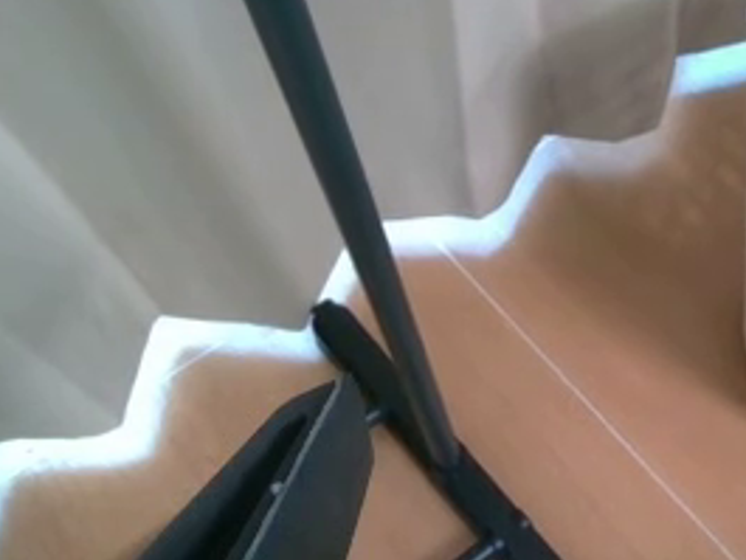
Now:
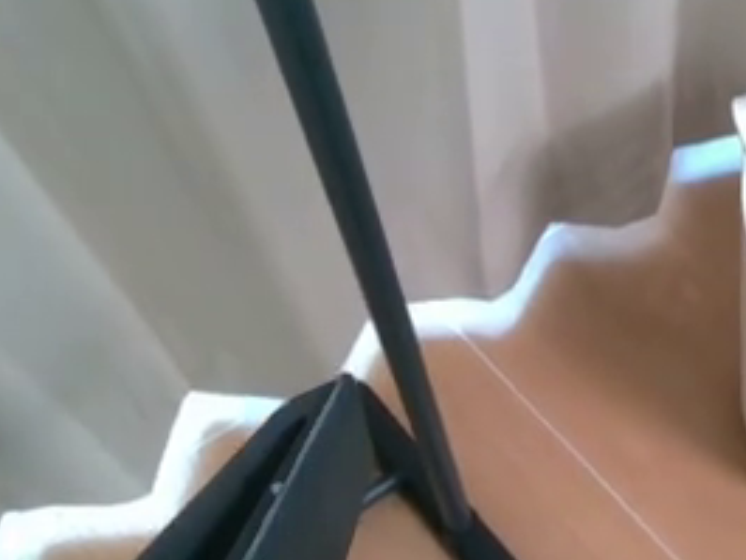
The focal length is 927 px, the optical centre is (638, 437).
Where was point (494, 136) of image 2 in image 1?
[481, 40]
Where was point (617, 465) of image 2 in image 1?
[613, 397]
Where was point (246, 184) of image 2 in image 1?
[209, 94]
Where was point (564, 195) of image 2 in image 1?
[558, 106]
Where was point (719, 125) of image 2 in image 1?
[727, 32]
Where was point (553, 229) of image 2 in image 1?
[546, 142]
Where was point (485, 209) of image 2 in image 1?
[472, 121]
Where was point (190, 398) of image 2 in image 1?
[159, 323]
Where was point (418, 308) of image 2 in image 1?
[399, 228]
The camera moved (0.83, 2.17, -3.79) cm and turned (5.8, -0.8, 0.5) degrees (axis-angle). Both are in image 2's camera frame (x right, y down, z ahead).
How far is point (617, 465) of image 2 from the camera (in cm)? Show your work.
In image 1: (613, 397)
Lens distortion: small
Corrected for the turn = (613, 397) rotated by (-5.8, 0.8, -0.5) degrees = (626, 491)
Disparity in y = 491 - 465 = 26 px
Pixels from centre = 491 - 437 = 54 px
Depth = (focal length * move down - pixels from centre * move ahead) / disparity = (927 * 2.17 - 54 * (-3.79)) / 26 = (2011.59 - (-204.66)) / 26 = 2216.25 / 26 = 85.2 cm
